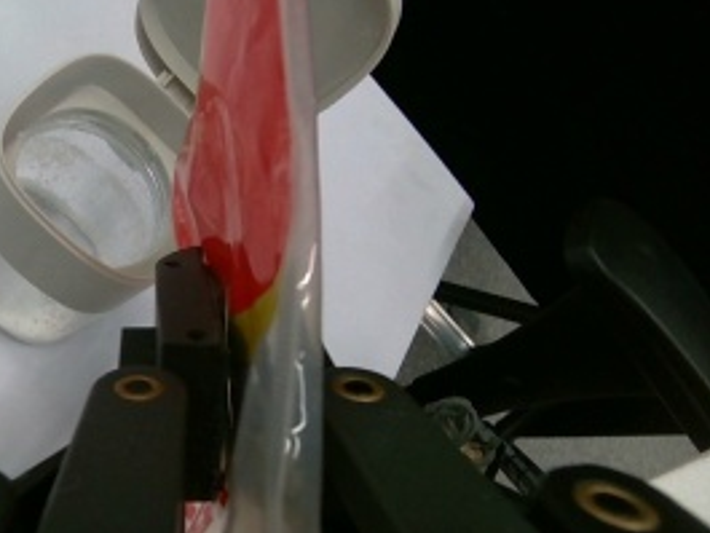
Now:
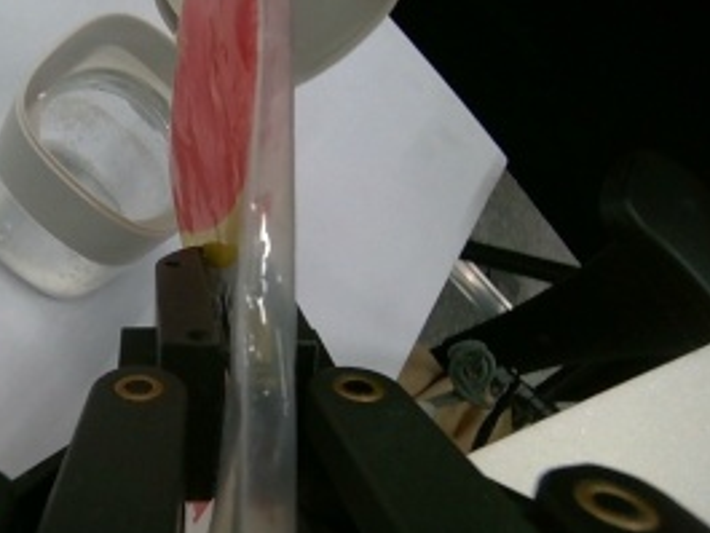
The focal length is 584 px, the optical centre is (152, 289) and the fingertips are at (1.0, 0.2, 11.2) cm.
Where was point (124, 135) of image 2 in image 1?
[102, 175]
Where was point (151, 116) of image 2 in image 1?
[131, 157]
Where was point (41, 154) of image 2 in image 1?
[15, 192]
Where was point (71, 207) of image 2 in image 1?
[45, 249]
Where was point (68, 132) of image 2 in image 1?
[43, 171]
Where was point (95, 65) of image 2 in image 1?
[75, 105]
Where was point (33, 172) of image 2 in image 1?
[7, 212]
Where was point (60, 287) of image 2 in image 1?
[32, 332]
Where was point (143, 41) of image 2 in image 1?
[125, 82]
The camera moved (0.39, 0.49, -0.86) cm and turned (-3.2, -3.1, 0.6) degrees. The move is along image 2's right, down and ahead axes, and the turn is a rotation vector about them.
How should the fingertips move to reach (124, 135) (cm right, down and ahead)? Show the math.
Match in image 1: (102, 175)
Lens distortion: small
Without the rotation = (102, 175) rotated by (3.2, 3.1, -0.6) degrees = (132, 142)
Parallax in x = 132 - 124 = 8 px, too small to triangulate
Depth ≈ 23.3 cm
Right of the camera = (x - centre x) · depth / focal length = (124 - 152) · 23.3 / 584 = -1.1 cm
Down from the camera = (y - centre y) · depth / focal length = (135 - 289) · 23.3 / 584 = -6.1 cm
From the fingertips = (right, down, depth) - fingertips = (-1.1, -6.1, 23.3) - (1.0, 0.2, 11.2) = (-2.1, -6.3, 12.1) cm
Would the fingertips close on that exact spot? no
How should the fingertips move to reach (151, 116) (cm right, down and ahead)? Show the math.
Match in image 1: (131, 157)
Lens distortion: small
Without the rotation = (131, 157) rotated by (3.2, 3.1, -0.6) degrees = (161, 122)
Parallax in x = 161 - 151 = 10 px
Pixels from centre = 161 - 152 = 9 px
Depth = (focal length · move right - pixels from centre · move ahead) / parallax = (584 · 0.39 - 9 · (-0.86)) / 10 = (227.76 - (-7.74)) / 10 = 235.5 / 10 = 23.6 cm
Right of the camera = (x - centre x) · depth / focal length = (151 - 152) · 23.6 / 584 = 0.0 cm
Down from the camera = (y - centre y) · depth / focal length = (116 - 289) · 23.6 / 584 = -7.0 cm
From the fingertips = (right, down, depth) - fingertips = (0.0, -7.0, 23.6) - (1.0, 0.2, 11.2) = (-1.0, -7.2, 12.4) cm
Would the fingertips close on that exact spot? no
